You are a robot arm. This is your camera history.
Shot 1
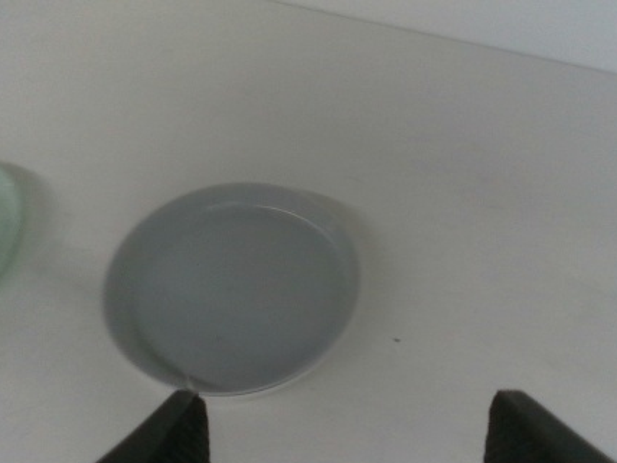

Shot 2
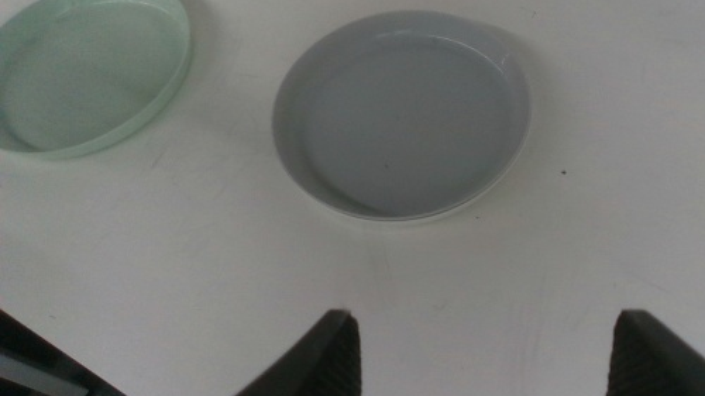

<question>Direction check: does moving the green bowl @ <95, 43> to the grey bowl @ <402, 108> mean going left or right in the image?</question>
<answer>right</answer>
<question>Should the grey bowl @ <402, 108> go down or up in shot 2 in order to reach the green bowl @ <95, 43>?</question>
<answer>up</answer>
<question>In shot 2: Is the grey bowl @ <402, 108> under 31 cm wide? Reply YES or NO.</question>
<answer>YES</answer>
